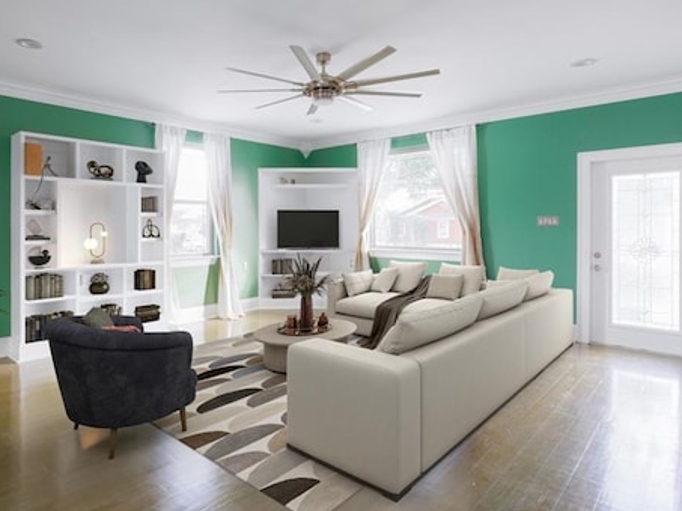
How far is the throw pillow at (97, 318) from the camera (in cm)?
313.1
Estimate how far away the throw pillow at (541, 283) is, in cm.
434.0
